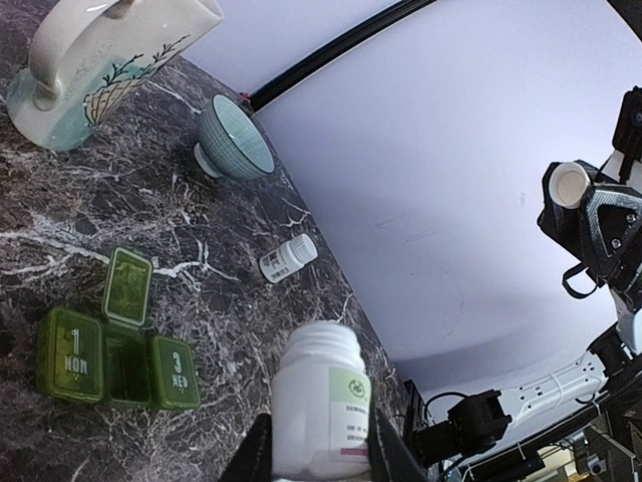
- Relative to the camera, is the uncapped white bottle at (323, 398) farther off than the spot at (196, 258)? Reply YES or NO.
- NO.
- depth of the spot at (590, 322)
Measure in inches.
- The spot at (590, 322) sits about 22.0 in away.
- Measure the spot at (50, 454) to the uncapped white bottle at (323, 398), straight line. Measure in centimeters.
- Close to 12.9 cm.
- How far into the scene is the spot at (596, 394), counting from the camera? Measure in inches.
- Depth: 15.1 in.
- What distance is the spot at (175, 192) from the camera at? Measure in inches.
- It's 11.7 in away.
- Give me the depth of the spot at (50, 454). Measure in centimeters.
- Looks like 9.8 cm.
